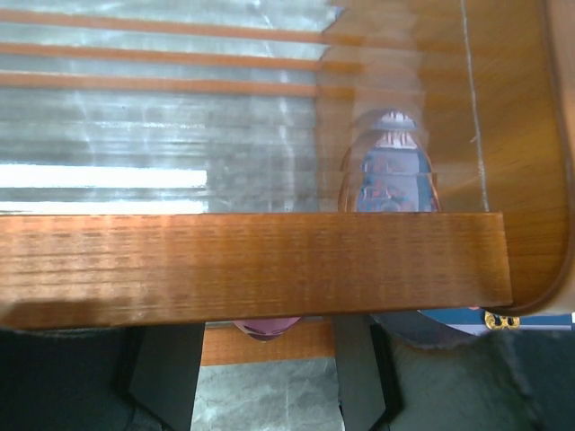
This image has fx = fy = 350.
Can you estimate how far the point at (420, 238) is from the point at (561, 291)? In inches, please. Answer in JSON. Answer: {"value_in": 1.0}
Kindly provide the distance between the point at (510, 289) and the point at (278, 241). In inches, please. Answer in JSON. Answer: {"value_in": 1.9}
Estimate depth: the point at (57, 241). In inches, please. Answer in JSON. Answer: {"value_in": 2.4}
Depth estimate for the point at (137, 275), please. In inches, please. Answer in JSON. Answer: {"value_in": 2.5}
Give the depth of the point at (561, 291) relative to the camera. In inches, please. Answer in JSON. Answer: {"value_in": 2.5}
